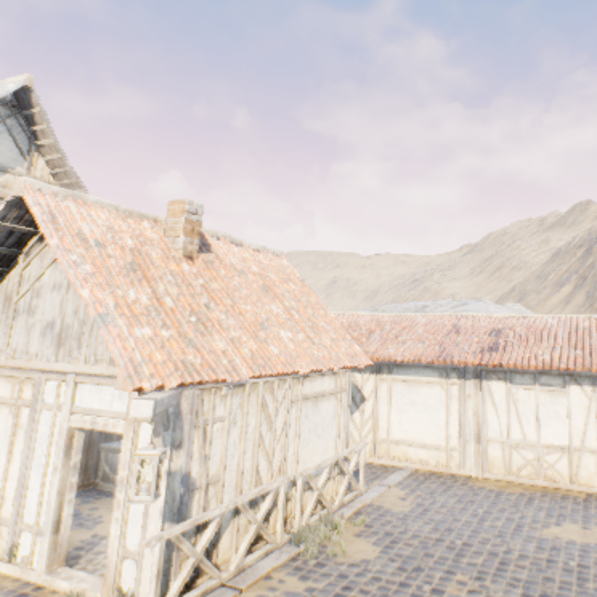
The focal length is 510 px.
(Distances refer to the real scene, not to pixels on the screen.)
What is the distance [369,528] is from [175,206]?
7608 millimetres

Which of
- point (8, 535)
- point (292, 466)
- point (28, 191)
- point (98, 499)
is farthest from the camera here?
point (98, 499)

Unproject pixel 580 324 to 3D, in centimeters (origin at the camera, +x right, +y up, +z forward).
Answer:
(877, -81, 1514)

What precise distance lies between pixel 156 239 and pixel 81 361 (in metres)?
2.83

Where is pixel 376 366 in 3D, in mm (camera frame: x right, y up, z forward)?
(2524, -2000, 16284)

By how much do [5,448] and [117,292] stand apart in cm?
353

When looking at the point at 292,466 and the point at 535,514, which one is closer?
the point at 292,466

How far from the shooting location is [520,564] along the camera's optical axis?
918 centimetres

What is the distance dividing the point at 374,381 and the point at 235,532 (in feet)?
25.6

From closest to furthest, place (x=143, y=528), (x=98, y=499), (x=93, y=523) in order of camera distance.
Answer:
1. (x=143, y=528)
2. (x=93, y=523)
3. (x=98, y=499)

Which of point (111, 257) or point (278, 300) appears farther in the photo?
point (278, 300)

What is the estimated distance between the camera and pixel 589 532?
10.5 meters

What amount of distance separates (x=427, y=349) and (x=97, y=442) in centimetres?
892

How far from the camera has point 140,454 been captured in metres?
6.61

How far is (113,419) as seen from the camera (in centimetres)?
873

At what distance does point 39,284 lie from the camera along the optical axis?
9.83 m

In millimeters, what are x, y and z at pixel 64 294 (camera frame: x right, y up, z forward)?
(-3821, 180, 9444)

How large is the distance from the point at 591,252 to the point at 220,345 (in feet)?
214

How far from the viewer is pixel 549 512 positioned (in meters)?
11.7

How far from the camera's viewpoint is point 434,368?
15.3 meters

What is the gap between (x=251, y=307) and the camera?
37.1 ft

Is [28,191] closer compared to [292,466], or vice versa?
[28,191]

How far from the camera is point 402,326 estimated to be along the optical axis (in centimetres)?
1766
